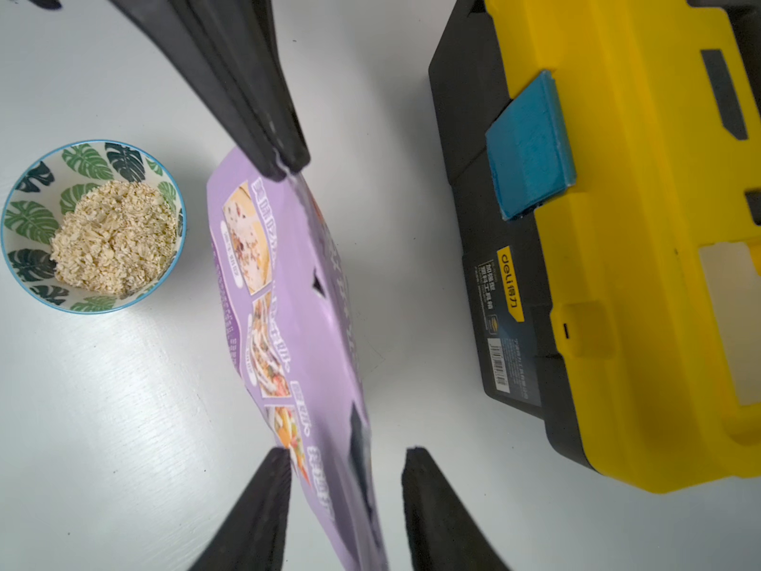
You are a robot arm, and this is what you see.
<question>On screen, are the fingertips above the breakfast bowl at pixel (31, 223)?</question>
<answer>no</answer>
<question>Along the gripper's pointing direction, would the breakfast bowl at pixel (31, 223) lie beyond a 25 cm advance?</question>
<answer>no</answer>
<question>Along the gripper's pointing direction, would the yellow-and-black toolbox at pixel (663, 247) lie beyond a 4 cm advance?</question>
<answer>yes</answer>
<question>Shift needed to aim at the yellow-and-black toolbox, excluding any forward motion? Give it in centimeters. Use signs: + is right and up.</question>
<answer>[14.4, 3.5]</answer>
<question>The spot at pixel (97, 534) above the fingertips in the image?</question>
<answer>no</answer>
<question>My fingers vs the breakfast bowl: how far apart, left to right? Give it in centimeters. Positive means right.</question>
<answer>-23.7</answer>
